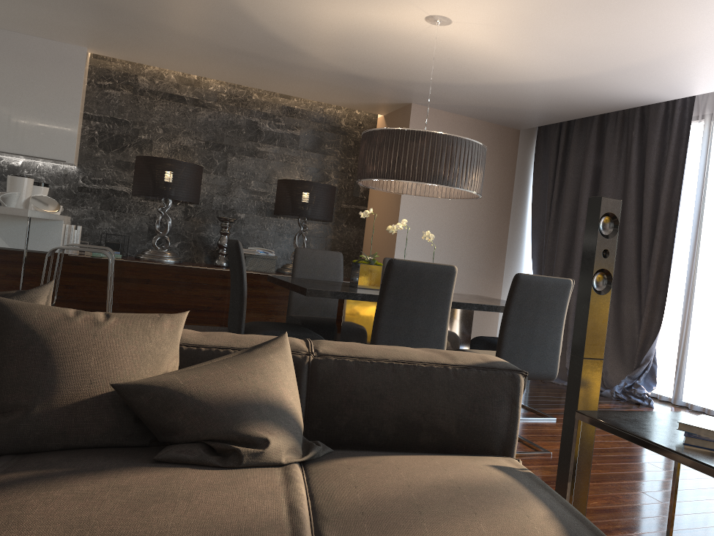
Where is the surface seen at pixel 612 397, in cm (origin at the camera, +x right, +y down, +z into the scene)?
(214, 109, 524)

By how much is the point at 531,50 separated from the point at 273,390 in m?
3.50

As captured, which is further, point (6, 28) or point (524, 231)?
point (524, 231)

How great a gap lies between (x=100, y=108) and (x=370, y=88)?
8.40 ft

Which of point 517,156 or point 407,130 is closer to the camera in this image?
point 407,130

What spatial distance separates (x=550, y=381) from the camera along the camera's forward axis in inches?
226

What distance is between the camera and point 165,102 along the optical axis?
651 cm

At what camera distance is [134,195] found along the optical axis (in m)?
6.26

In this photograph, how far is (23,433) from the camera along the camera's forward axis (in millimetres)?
1516

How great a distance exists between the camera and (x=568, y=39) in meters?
4.04

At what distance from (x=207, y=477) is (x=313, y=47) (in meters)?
4.15

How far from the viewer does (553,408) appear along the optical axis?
464 cm

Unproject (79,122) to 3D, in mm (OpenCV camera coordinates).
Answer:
(-2463, -1301, 6033)

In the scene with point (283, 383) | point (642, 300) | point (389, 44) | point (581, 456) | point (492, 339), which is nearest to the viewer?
point (283, 383)

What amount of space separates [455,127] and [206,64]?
2.45 meters

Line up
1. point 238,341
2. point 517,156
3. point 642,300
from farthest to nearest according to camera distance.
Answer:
1. point 517,156
2. point 642,300
3. point 238,341

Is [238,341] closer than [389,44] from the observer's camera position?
Yes

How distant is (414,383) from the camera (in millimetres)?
1952

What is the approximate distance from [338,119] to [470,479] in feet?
19.4

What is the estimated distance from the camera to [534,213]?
6.90m

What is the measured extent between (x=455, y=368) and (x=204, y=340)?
29.8 inches

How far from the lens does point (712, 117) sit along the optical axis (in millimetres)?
5158

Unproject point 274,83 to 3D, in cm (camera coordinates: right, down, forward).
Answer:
(-78, -177, 630)
